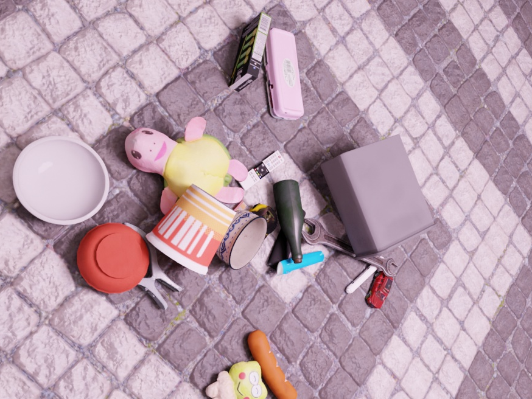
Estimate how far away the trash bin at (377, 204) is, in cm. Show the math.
Edge pixels: (355, 148), (395, 245)
Actual size across the line of sight ≈ 22.6 cm
Apparent size = √((395 - 355)² + (245 - 148)²) = 105 px
Focal length ≈ 560 px
Distance from the camera = focal length · actual size / apparent size = 560 · 22.6 / 105 = 120.5 cm
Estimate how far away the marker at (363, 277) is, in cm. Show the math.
Edge pixels: (346, 293), (375, 266)
Actual size across the line of sight ≈ 9.2 cm
Apparent size = √((375 - 346)² + (293 - 266)²) = 40 px
Distance from the camera = focal length · actual size / apparent size = 560 · 9.2 / 40 = 128.8 cm
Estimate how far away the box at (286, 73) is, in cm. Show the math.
Edge pixels: (278, 29), (288, 120)
Actual size across the line of sight ≈ 20.3 cm
Apparent size = √((288 - 278)² + (120 - 29)²) = 92 px
Distance from the camera = focal length · actual size / apparent size = 560 · 20.3 / 92 = 123.6 cm
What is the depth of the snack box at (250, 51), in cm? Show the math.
Edge pixels: (261, 12), (240, 90)
Actual size across the line of sight ≈ 16.9 cm
Apparent size = √((261 - 240)² + (90 - 12)²) = 81 px
Distance from the camera = focal length · actual size / apparent size = 560 · 16.9 / 81 = 116.8 cm
